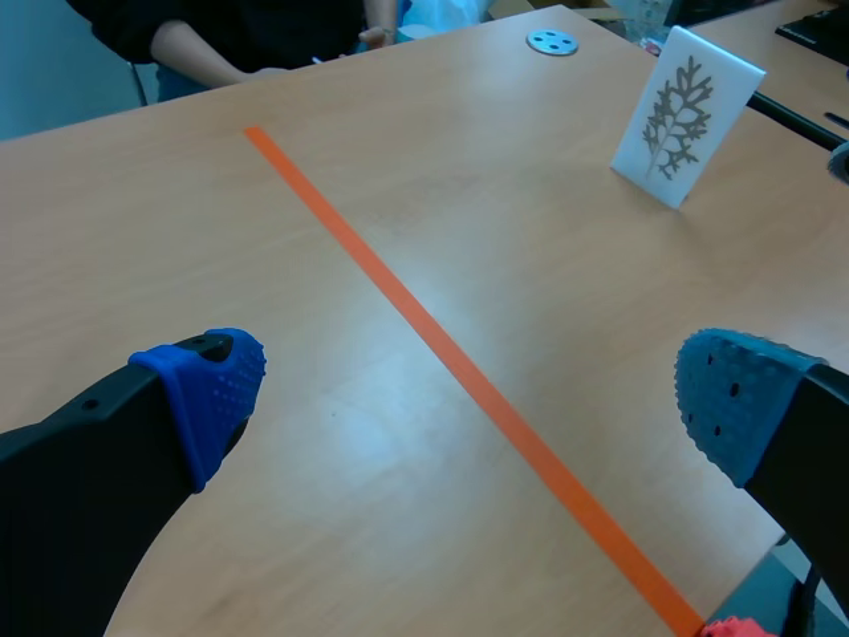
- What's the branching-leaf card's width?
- Around 3.5 inches
